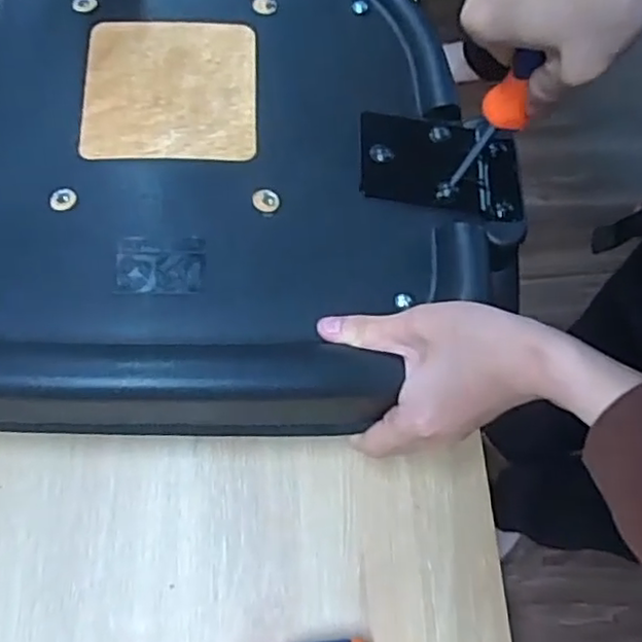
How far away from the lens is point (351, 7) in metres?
0.536

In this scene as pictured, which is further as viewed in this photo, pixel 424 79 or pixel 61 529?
pixel 424 79

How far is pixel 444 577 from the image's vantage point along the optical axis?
1.536ft

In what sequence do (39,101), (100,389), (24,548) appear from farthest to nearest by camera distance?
(39,101)
(24,548)
(100,389)

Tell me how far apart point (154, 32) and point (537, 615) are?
1136 mm

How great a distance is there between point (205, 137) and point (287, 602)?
0.327m

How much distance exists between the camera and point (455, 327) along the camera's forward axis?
394 mm

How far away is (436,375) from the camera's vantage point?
387 millimetres

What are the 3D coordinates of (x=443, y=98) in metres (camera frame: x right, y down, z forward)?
(0.091, -0.171, 0.525)

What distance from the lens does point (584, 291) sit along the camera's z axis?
4.626 ft

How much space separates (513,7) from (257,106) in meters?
0.217

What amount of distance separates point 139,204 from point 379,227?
0.166 m

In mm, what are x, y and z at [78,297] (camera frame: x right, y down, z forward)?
(-159, -15, 421)

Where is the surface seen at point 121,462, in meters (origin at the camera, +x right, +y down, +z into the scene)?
(-0.143, 0.101, 0.465)

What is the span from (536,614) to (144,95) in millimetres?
1115

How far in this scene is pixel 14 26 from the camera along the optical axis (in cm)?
50.5

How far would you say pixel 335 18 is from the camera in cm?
53.3

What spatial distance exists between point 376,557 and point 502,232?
0.821ft

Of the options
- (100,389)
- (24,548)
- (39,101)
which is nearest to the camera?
(100,389)

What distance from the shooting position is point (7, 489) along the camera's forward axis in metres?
0.454

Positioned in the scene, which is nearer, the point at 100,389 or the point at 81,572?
the point at 100,389

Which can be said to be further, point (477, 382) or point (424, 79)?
point (424, 79)

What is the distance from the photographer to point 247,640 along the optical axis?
44.1 centimetres
